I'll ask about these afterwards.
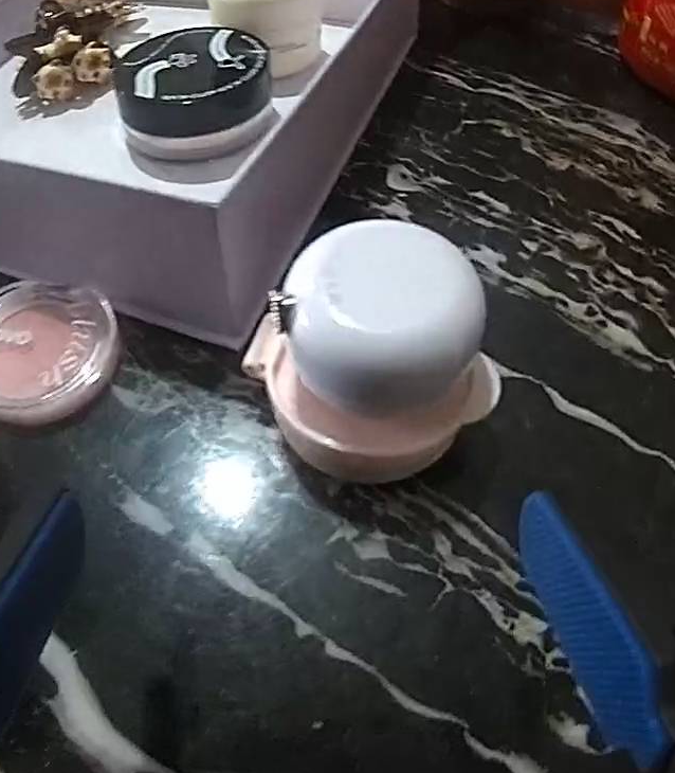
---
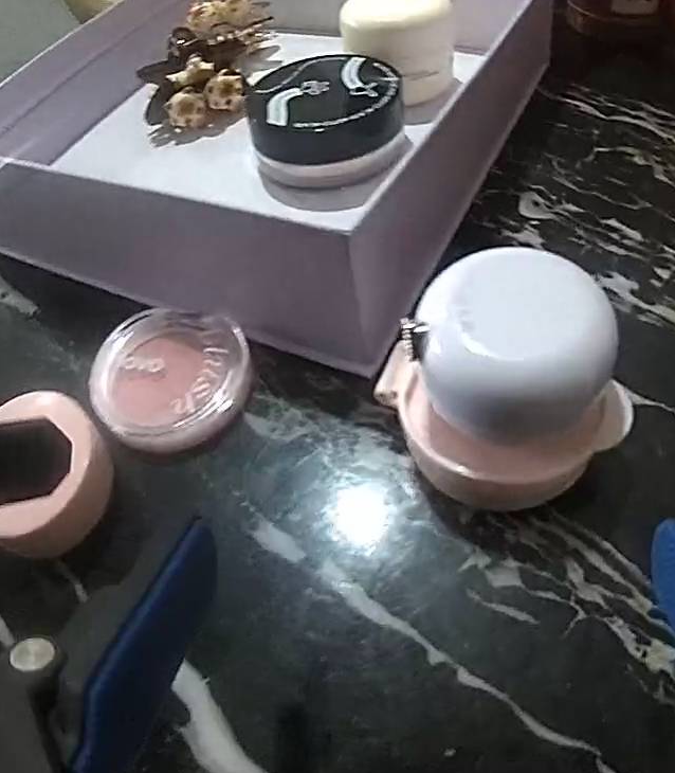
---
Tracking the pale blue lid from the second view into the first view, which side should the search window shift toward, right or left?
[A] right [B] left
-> B
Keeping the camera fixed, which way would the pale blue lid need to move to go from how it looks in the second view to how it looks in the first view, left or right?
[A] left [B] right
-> A
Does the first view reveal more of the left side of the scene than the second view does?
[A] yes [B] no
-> B
